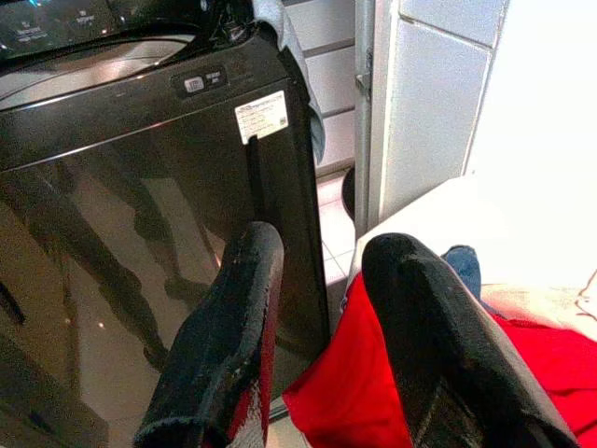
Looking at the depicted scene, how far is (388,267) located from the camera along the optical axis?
8.5 centimetres

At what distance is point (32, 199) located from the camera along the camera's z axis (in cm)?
39.0

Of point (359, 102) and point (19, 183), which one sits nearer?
point (19, 183)

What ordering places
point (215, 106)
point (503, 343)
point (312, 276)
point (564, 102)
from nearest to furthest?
point (503, 343) < point (564, 102) < point (215, 106) < point (312, 276)

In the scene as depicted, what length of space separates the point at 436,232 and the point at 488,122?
0.350ft

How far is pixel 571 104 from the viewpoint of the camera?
0.337 meters

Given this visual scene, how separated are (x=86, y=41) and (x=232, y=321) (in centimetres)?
78.4

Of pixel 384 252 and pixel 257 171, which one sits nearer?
pixel 384 252

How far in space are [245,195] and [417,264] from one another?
437 mm

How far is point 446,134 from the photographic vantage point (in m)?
0.371

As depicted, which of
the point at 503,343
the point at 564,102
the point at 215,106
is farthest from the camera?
the point at 215,106

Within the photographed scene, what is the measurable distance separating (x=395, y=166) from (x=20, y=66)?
0.680 meters

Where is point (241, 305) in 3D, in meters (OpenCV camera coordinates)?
(-0.010, 0.015, 0.066)

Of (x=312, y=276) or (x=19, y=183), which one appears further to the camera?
(x=312, y=276)

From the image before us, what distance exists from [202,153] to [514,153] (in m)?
0.328

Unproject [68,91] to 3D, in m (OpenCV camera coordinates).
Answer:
(-0.216, -0.119, 0.355)

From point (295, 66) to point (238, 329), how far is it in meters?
0.428

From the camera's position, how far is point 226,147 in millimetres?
449

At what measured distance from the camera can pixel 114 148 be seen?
39.5 cm

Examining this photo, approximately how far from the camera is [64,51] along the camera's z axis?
683 millimetres

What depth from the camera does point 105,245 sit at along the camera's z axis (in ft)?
1.502

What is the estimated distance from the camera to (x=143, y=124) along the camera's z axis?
39.5 centimetres

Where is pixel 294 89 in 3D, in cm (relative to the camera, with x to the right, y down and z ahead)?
(-0.3, -15.6, 45.5)
